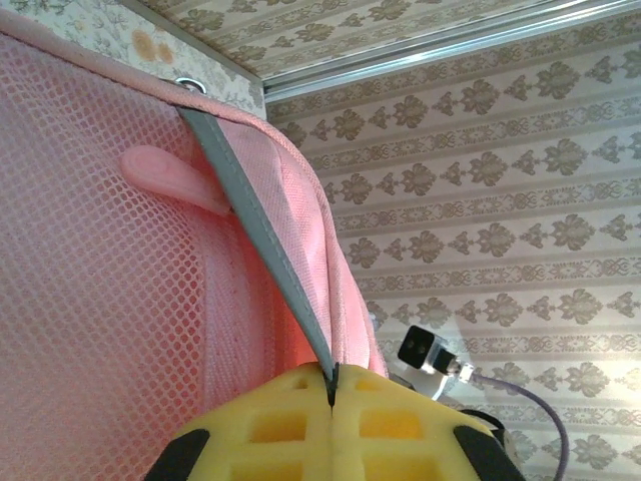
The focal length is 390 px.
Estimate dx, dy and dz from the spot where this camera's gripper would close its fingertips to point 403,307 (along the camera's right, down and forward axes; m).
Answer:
(0.169, 0.108, 0.749)

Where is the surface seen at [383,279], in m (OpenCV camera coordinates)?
(0.129, 0.083, 0.853)

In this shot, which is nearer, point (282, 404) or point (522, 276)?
point (282, 404)

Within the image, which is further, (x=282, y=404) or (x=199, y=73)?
(x=199, y=73)

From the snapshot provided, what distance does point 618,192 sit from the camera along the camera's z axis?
0.699 metres

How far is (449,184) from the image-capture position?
2.602 feet

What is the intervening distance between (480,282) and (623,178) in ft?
1.017

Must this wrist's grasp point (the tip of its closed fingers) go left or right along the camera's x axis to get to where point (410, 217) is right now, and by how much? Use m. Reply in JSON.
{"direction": "right", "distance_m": 0.180}

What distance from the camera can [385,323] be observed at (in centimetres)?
85.8

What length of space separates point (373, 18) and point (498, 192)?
1.312ft

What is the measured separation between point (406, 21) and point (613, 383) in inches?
30.33

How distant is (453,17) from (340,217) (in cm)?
44.1

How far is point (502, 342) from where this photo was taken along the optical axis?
0.782m

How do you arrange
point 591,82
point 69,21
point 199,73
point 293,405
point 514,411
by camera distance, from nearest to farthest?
point 293,405 < point 69,21 < point 199,73 < point 591,82 < point 514,411

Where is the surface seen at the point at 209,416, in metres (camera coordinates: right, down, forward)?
(-0.020, 0.031, 0.068)

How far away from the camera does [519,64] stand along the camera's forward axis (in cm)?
73.5

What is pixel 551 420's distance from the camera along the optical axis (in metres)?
0.767

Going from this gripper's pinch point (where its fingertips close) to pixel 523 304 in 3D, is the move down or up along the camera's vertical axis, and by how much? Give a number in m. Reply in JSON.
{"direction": "down", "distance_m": 0.090}

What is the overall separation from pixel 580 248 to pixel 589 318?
5.27 inches

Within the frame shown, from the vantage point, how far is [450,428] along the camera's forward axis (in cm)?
6.3

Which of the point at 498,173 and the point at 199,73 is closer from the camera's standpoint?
the point at 199,73

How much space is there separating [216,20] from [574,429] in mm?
983

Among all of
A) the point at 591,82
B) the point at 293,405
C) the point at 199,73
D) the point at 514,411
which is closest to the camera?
the point at 293,405

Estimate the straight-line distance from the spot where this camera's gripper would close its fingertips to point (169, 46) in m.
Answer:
0.610

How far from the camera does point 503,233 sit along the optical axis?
76.6cm

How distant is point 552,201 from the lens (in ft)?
2.408

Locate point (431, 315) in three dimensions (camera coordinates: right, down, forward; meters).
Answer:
(0.227, 0.157, 0.825)
